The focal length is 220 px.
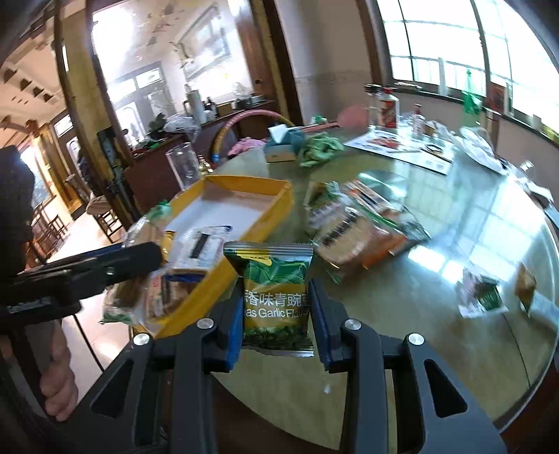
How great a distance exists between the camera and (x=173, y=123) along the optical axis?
3.912ft

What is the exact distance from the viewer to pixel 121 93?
8.542 feet

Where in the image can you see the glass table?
(419,314)

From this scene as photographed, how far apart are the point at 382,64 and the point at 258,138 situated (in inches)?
47.14

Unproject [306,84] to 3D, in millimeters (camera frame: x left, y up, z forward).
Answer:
(-280, 1412, 1710)

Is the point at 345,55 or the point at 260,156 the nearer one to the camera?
the point at 260,156

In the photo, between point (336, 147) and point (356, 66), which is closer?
point (336, 147)

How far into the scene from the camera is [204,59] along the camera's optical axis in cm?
245.7

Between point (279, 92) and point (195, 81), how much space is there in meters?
2.401

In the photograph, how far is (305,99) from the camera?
70.10 inches

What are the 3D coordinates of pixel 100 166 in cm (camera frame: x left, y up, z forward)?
(114.0, 41.4, 98.6)

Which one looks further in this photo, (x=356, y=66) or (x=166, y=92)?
(x=166, y=92)

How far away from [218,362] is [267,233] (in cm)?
25.4

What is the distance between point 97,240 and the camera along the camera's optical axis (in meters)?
2.156

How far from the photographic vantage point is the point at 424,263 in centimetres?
26.3

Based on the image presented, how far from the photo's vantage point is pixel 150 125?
1.192 metres

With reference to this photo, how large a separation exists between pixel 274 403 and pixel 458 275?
0.980ft

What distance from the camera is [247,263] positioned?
11.3 centimetres

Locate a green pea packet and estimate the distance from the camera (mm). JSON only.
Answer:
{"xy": [274, 293], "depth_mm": 106}
